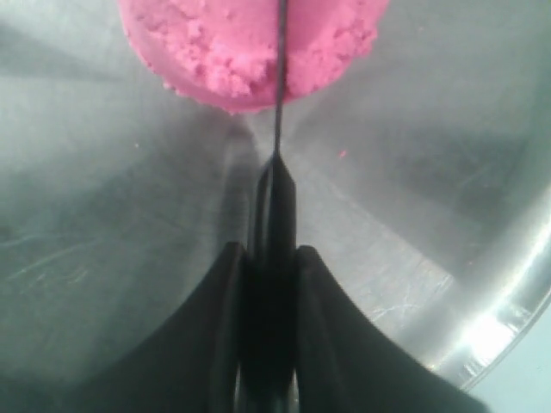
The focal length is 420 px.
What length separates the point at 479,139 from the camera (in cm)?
14.5

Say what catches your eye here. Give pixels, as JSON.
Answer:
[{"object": "dough", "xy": [232, 51]}, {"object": "knife", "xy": [277, 121]}]

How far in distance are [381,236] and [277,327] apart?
5.3 centimetres

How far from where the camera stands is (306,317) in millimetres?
90

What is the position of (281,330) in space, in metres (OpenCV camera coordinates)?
(0.002, 0.037, 0.111)

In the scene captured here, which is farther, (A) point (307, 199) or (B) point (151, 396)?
(A) point (307, 199)

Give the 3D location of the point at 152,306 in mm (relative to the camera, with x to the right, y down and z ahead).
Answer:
(-36, 36, 128)

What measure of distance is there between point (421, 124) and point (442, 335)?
76 millimetres

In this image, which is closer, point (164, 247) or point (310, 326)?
point (310, 326)

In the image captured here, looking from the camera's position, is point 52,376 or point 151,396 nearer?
point 151,396

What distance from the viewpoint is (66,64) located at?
0.356ft

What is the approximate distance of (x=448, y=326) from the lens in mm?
154

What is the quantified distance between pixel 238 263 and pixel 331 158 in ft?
0.158

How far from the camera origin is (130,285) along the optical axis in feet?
0.411

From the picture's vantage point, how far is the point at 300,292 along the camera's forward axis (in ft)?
0.322

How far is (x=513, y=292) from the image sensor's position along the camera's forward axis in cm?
15.6

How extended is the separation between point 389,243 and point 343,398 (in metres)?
0.091

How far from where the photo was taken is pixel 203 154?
124mm
